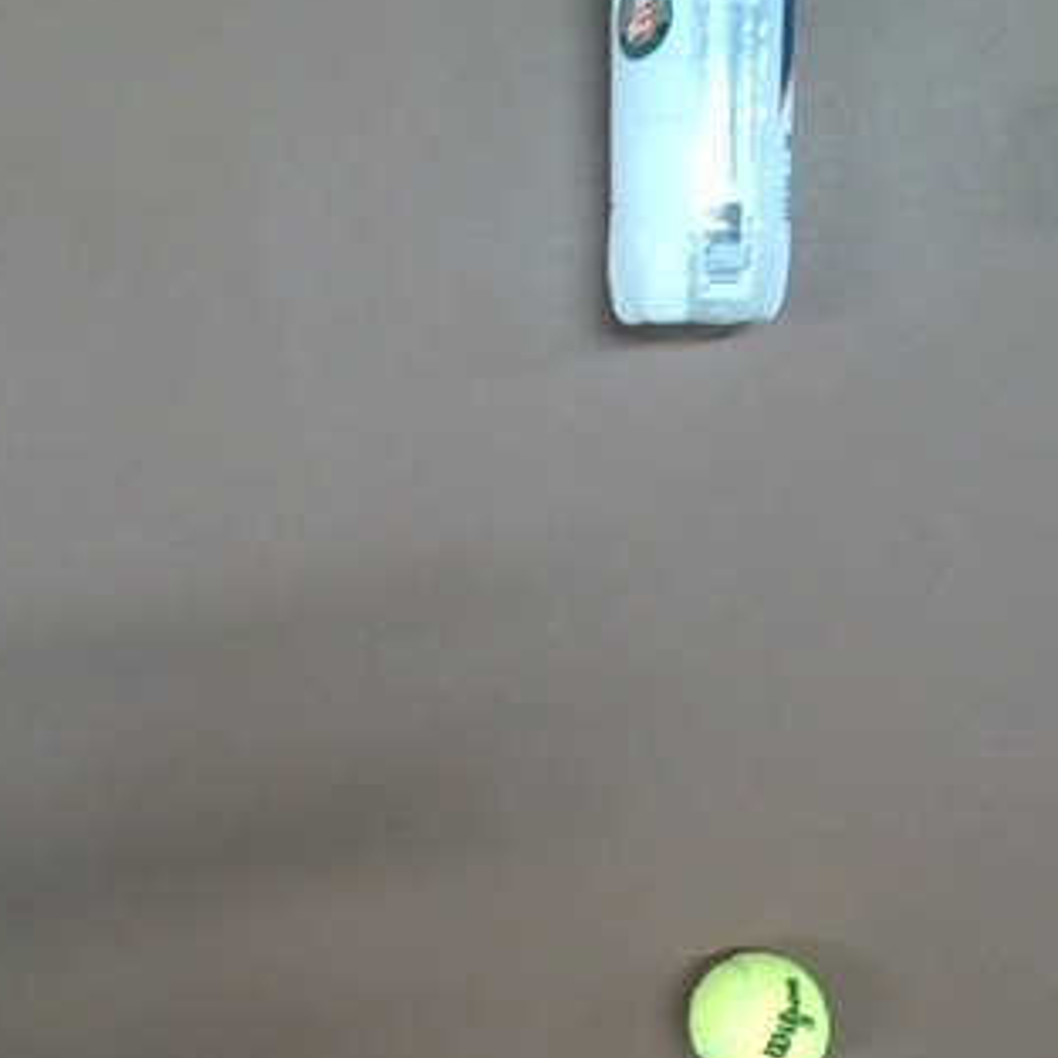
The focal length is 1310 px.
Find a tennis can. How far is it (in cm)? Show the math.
Pixel: (698, 103)
Endpoints: (608, 108), (791, 110)
Apparent span = √((791 - 608)² + (110 - 108)²) = 183 px
Real span ≈ 7.4 cm
Distance = focal length × real span / apparent span = 1310 × 7.4 / 183 = 53.0 cm
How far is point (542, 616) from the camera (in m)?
0.637
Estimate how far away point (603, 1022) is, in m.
0.694
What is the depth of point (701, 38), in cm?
51.5
